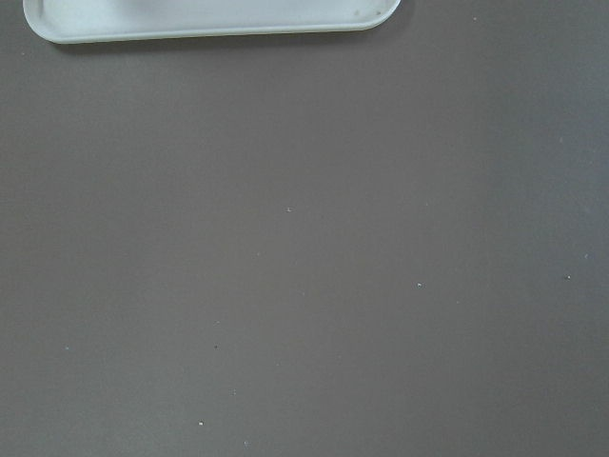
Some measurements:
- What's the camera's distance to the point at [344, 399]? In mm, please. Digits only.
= 336
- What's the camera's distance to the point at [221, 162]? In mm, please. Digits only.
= 351
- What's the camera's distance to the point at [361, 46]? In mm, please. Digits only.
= 343
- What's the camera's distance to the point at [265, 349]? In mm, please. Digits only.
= 343
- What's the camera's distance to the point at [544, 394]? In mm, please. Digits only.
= 323
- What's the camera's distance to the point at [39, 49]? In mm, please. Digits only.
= 367
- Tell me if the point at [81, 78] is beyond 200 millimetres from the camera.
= Yes
